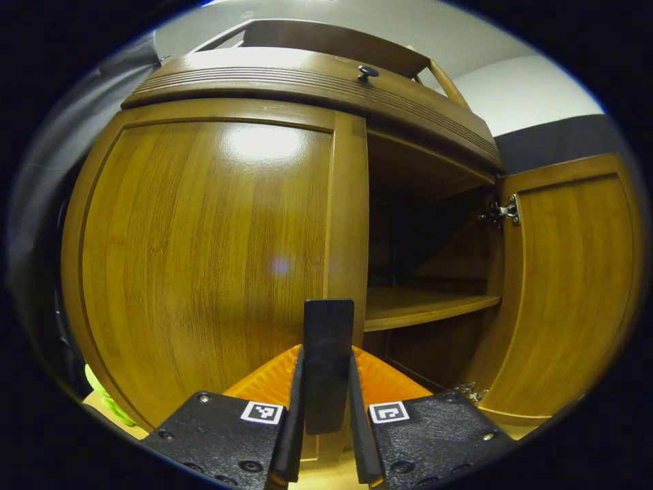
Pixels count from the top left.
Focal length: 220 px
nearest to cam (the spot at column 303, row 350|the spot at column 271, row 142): The spot at column 303, row 350.
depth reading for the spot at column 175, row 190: 12.0 centimeters.
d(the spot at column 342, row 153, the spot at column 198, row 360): 20.8 centimeters.
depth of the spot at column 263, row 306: 13.4 centimeters.
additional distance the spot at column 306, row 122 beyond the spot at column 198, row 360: 3.6 centimeters.
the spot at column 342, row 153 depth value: 15.8 centimeters.
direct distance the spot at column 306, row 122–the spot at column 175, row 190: 11.6 centimeters.
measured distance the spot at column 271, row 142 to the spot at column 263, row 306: 13.3 centimeters.
